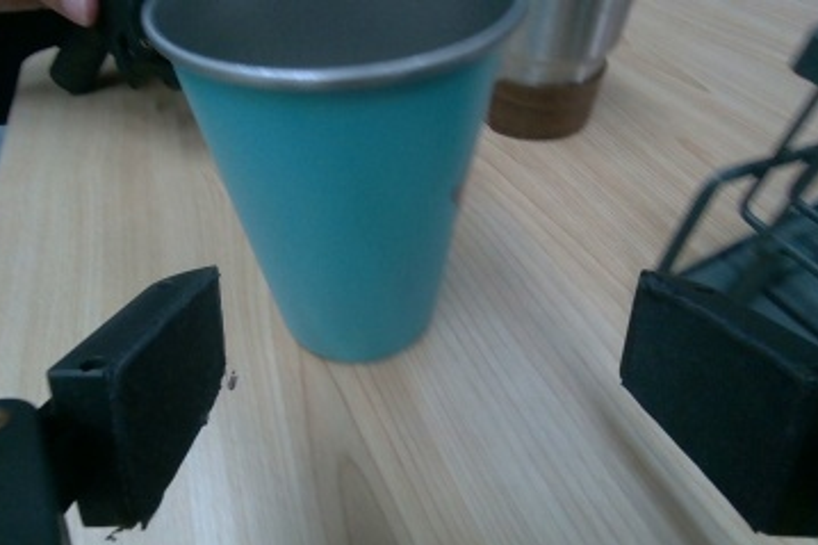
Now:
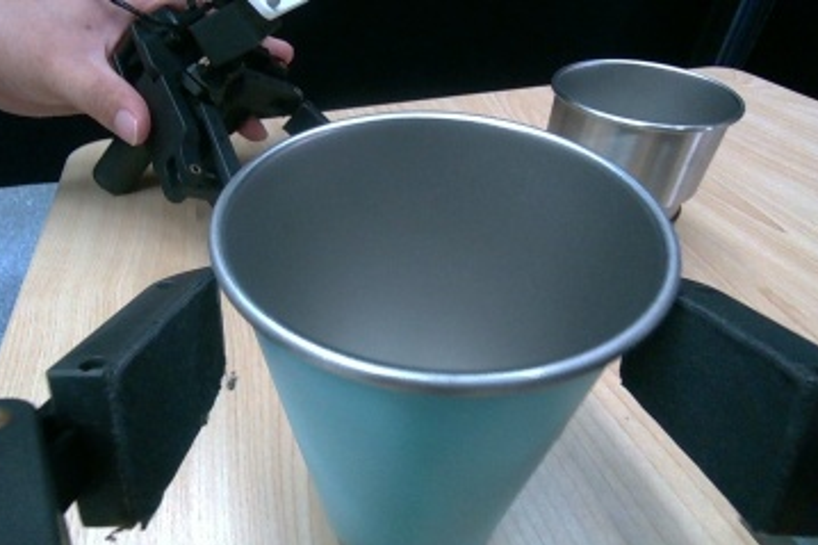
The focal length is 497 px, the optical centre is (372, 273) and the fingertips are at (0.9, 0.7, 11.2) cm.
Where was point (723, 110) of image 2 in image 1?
out of view
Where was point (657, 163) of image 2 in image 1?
[580, 17]
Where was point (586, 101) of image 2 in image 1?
out of view
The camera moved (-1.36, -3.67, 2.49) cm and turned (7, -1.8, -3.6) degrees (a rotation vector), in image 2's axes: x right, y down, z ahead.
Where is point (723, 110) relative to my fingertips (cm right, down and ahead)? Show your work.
Match in image 1: out of view, so can't triangulate
Depth by eye ~ 21.2 cm
Right of the camera = (x - centre x) * depth / focal length = (723 - 372) * 21.2 / 497 = 15.0 cm
Down from the camera = (y - centre y) * depth / focal length = (110 - 273) * 21.2 / 497 = -7.0 cm
From the fingertips = (right, down, depth) - fingertips = (15.0, -7.0, 21.2) - (0.9, 0.7, 11.2) = (14.1, -7.7, 10.0) cm
Would the fingertips close on that exact spot? no
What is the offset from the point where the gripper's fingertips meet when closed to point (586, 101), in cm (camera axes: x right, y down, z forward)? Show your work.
Match in image 1: out of view, so can't triangulate
Depth by eye ~ 24.3 cm
Right of the camera = (x - centre x) * depth / focal length = (586 - 372) * 24.3 / 497 = 10.5 cm
Down from the camera = (y - centre y) * depth / focal length = (101 - 273) * 24.3 / 497 = -8.4 cm
From the fingertips = (right, down, depth) - fingertips = (10.5, -8.4, 24.3) - (0.9, 0.7, 11.2) = (9.6, -9.1, 13.1) cm
Would the fingertips close on that exact spot? no
